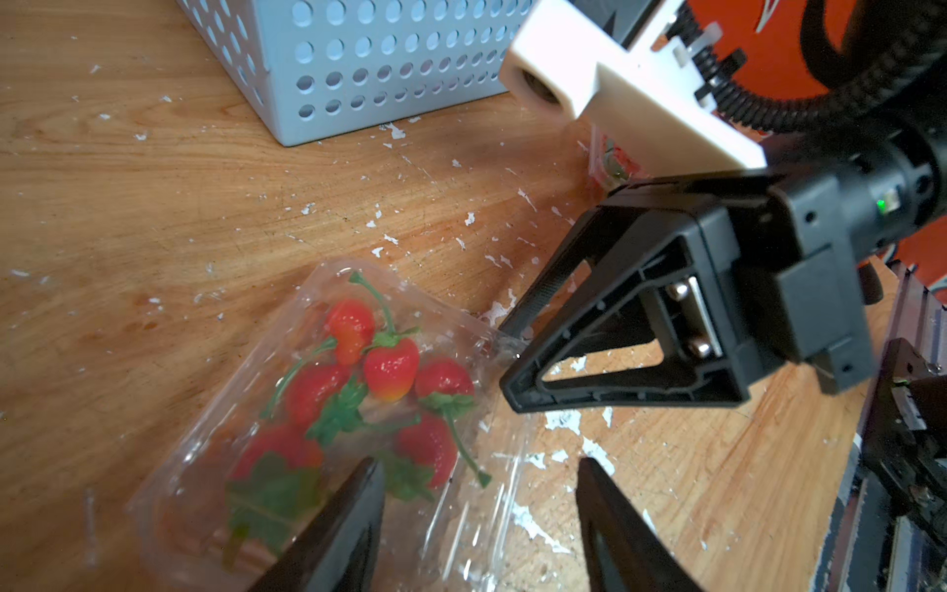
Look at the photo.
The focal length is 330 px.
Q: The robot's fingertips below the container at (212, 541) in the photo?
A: No
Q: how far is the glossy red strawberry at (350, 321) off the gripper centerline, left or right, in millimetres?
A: Left 59 millimetres
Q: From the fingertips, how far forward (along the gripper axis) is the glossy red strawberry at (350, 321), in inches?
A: 2.6 inches
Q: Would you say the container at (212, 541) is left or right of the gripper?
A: Left
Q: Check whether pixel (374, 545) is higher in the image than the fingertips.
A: No
